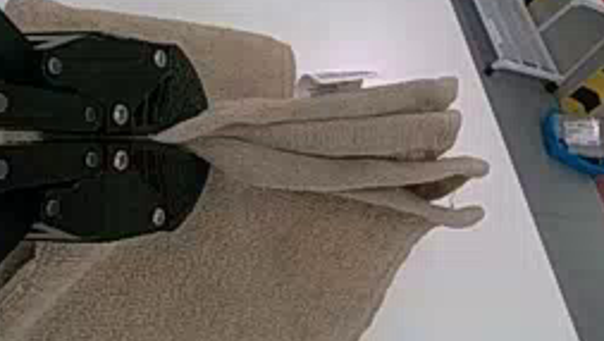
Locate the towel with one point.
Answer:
(239, 289)

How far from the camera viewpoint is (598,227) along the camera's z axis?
1921mm

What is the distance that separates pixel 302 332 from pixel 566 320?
262 millimetres

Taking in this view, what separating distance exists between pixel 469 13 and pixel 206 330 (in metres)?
2.292

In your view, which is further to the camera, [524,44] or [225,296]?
[524,44]

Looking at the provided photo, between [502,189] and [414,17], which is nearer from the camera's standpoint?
[502,189]

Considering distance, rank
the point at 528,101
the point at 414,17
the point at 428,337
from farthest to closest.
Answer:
the point at 528,101 → the point at 414,17 → the point at 428,337

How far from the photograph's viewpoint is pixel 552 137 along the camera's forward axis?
1968 millimetres

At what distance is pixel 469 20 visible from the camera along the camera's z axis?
2.231 metres

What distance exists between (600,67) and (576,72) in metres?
0.128

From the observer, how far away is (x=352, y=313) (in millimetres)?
282

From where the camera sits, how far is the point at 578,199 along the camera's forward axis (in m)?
1.958

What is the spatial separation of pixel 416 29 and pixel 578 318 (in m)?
1.505

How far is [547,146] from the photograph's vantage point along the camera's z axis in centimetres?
200.8

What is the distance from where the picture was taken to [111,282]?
255mm

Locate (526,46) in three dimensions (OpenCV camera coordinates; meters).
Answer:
(1.009, -0.559, 2.183)

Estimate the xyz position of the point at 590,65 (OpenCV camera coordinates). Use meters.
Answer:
(1.264, -0.458, 2.082)

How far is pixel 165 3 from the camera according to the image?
0.409 metres
